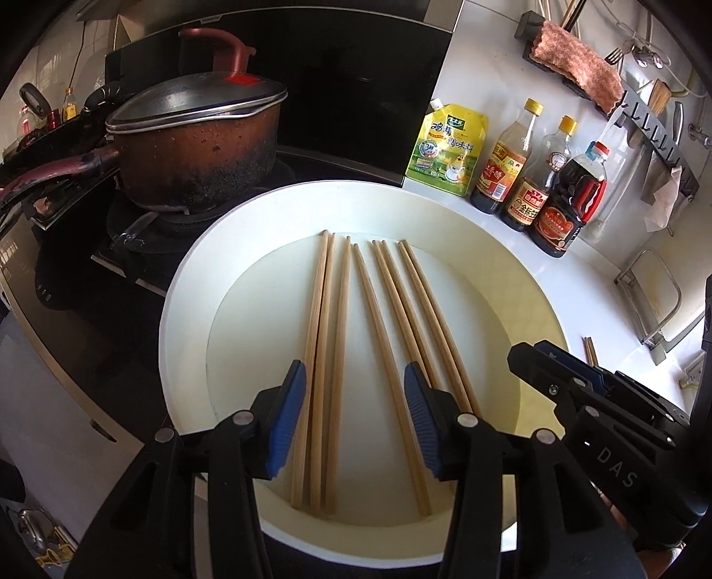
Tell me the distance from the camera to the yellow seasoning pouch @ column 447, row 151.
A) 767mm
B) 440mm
B) 440mm
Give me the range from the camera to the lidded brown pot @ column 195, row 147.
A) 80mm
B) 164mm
B) 164mm
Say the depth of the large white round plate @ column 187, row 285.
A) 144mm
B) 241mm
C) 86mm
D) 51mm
A) 144mm
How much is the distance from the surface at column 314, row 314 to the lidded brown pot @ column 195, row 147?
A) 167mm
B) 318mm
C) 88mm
A) 167mm
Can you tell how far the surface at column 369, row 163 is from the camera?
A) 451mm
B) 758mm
A) 451mm
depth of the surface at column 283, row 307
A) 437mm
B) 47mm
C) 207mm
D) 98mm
C) 207mm
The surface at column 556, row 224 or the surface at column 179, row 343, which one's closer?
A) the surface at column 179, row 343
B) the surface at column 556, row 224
A) the surface at column 179, row 343
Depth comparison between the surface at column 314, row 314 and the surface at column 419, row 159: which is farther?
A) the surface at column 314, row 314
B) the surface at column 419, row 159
B) the surface at column 419, row 159
